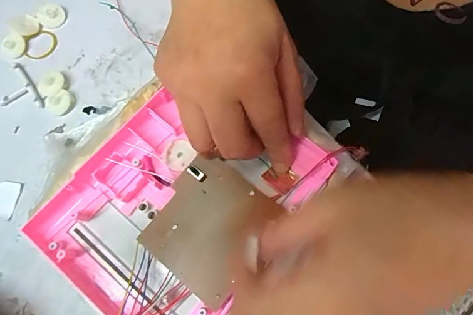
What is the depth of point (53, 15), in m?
0.329
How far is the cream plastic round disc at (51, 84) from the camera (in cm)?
30.6
